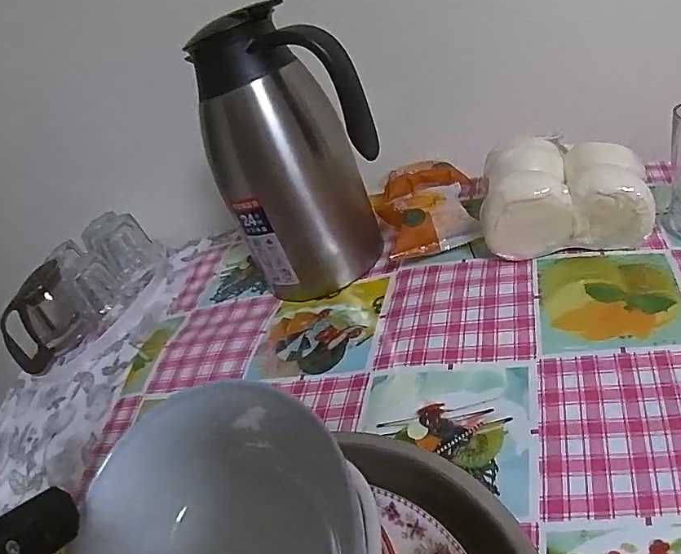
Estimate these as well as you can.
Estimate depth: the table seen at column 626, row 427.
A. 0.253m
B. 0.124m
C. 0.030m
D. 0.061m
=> A
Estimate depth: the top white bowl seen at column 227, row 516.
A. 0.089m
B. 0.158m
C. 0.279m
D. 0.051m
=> B
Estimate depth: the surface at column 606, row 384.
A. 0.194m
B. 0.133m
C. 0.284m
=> C
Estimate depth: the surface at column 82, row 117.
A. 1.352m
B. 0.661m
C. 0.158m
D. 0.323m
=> B
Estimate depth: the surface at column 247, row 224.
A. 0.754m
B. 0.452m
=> B
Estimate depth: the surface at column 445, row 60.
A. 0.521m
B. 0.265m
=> A
